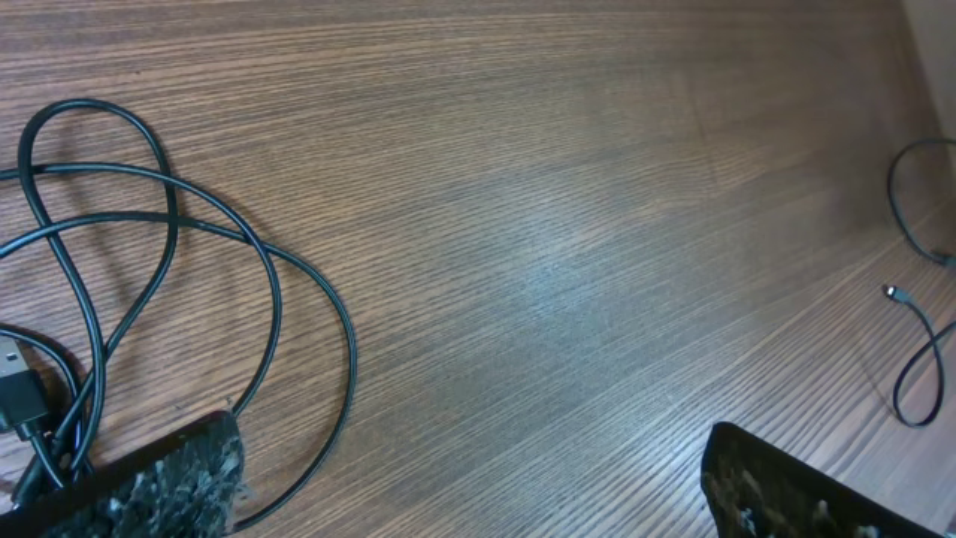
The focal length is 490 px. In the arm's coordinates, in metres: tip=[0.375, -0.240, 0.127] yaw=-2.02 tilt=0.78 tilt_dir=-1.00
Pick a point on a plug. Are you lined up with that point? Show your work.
Plug: pixel (24, 410)
Spot straight below the gripper: (333, 395)
Gap right in the picture ~ -0.102 m
Gap up in the picture ~ -0.002 m
Picture right, in the arm's axes = (cos(yaw), sin(yaw)) = (cos(-2.02), sin(-2.02)) = (-0.434, -0.901)
Picture up, in the arm's axes = (-sin(yaw), cos(yaw)) = (0.901, -0.434)
Move = gap right * picture right + gap up * picture up = -0.102 * (-0.434, -0.901) + (-0.002) * (0.901, -0.434) = (0.042, 0.093) m
Goal = tip + move = (0.375, -0.240) + (0.042, 0.093) = (0.417, -0.147) m
Length of the move = sqrt(0.042**2 + 0.093**2) = 0.102 m
Lined up (within 0.02 m)? 0.102 >= 0.02, so no
